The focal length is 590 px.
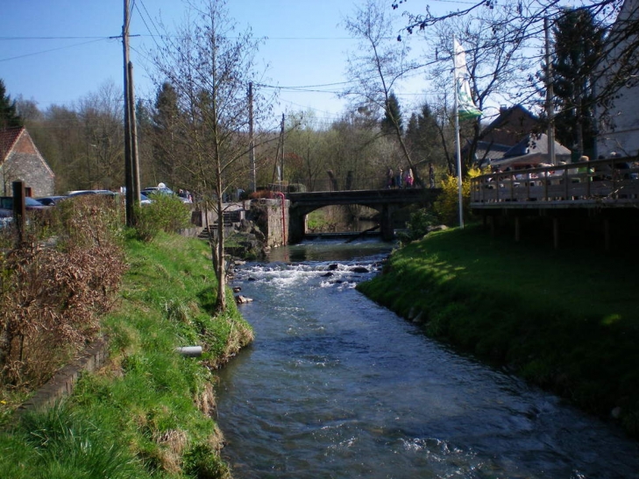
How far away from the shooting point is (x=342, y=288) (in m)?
22.2

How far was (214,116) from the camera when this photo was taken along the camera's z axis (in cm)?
1341

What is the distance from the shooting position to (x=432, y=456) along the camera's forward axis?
7.64 metres

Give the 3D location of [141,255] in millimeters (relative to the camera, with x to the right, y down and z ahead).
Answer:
(-4472, 396, 14714)

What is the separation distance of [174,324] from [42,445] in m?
6.54

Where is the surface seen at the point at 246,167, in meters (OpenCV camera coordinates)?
(-1.77, -1.75, 14.27)

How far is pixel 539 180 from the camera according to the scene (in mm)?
17526

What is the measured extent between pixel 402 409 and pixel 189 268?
9219 mm

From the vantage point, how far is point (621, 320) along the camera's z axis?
9941 millimetres

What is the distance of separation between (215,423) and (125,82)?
1365 cm

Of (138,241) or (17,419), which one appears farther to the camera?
(138,241)

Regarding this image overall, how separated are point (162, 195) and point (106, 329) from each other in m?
13.1

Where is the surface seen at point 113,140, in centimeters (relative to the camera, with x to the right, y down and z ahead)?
(-1794, -862, 5098)

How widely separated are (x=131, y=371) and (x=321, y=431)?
2.82 meters

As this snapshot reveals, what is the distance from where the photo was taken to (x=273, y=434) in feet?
27.7

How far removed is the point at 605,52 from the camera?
755 cm

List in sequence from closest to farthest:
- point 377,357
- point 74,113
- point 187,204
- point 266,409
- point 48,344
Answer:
point 48,344
point 266,409
point 377,357
point 187,204
point 74,113

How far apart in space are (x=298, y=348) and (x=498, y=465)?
637 centimetres

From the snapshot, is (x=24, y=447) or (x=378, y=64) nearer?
(x=24, y=447)

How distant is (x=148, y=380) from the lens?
26.7 feet

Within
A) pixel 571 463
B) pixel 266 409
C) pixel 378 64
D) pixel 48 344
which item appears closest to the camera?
pixel 48 344

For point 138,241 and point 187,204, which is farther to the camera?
point 187,204

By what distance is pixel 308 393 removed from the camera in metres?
10.1
